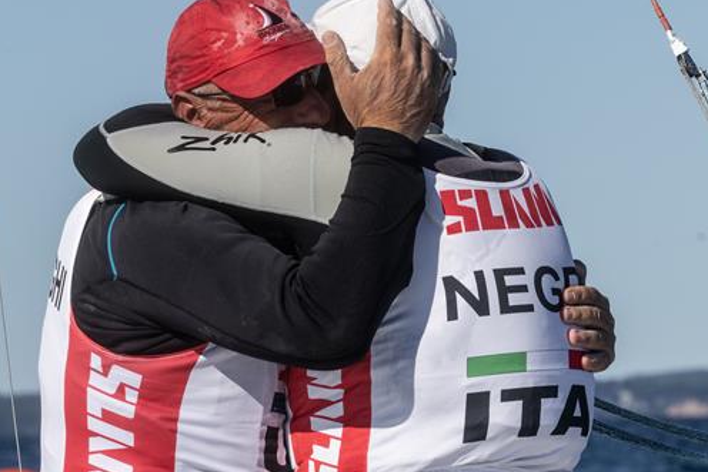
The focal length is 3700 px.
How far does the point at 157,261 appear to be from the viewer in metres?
4.60

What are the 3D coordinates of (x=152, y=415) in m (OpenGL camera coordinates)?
(-0.26, -0.24, -4.84)

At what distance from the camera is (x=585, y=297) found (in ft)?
15.9

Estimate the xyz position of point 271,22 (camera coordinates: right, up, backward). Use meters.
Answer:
(-0.11, 0.28, -4.92)

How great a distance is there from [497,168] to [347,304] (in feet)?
1.80

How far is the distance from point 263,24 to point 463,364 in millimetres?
610

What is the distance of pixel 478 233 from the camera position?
4.63m

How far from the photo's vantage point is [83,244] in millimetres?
4895

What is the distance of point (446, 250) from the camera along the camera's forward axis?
4.59 m

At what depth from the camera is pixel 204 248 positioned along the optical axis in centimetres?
452

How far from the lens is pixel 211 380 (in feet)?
15.7

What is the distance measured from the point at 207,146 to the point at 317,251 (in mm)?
359

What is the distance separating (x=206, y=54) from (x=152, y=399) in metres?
0.47

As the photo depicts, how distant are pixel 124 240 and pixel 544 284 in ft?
1.77

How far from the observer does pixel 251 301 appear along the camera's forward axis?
4.43m

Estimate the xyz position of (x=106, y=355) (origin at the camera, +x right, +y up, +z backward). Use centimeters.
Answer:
(-32, -16, -485)

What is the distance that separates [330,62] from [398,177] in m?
0.36

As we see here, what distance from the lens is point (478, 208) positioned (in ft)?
15.3
